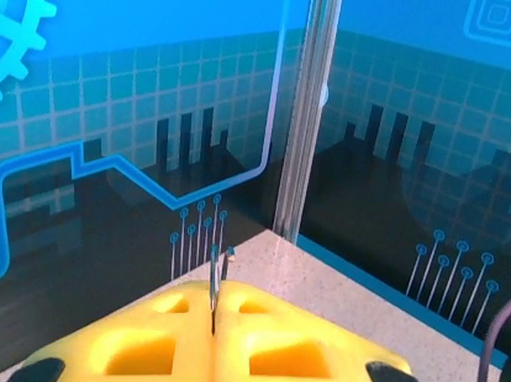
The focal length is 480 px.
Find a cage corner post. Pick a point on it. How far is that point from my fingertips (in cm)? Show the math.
Where the fingertips would meet: pixel (213, 308), depth ≈ 9.3 cm
Cage corner post: pixel (325, 47), depth ≈ 80.7 cm
Forward = object depth − fingertip depth = 80.7 − 9.3 = 71.4 cm
Right of the fingertips ≈ 19.7 cm
Down from the fingertips ≈ -17.7 cm
Distance = √(forward² + right² + down²) = √(71.4² + 19.7² + (-17.7)²) = 76.2 cm
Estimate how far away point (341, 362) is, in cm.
6.3
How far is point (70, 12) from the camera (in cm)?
51.6
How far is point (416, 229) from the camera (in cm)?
78.1
